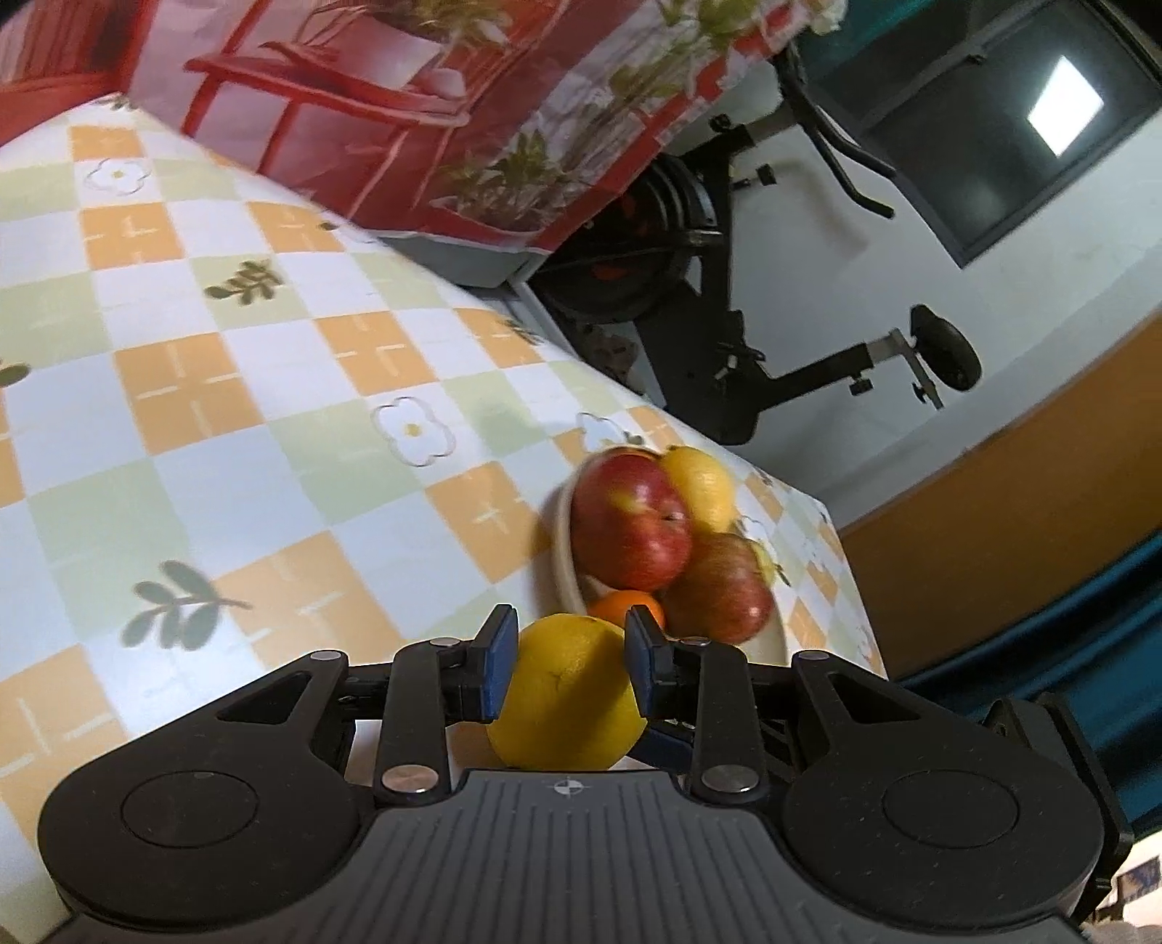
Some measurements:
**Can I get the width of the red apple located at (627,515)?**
0.060 meters.

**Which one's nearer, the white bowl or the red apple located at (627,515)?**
The red apple.

